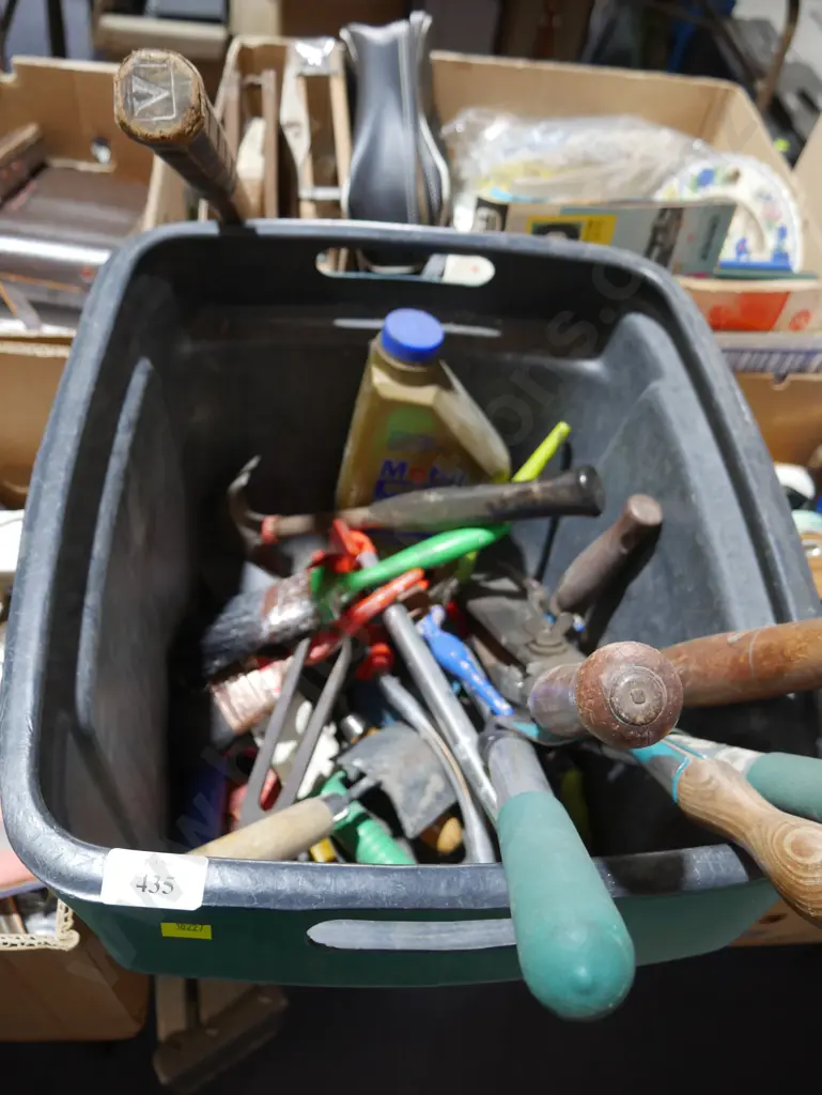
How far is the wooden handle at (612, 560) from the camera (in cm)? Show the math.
Endpoints: (657, 501), (556, 614)
Actual span ≈ 11.2 cm
Apparent span = √((657 - 556)² + (614 - 501)²) = 152 px
Focal length ≈ 890 px
Distance = focal length × actual span / apparent span = 890 × 11.2 / 152 = 65.6 cm
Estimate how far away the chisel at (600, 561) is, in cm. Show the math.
Endpoints: (658, 502), (556, 614)
Actual span ≈ 11.2 cm
Apparent span = √((658 - 556)² + (614 - 502)²) = 151 px
Distance = focal length × actual span / apparent span = 890 × 11.2 / 151 = 66.0 cm
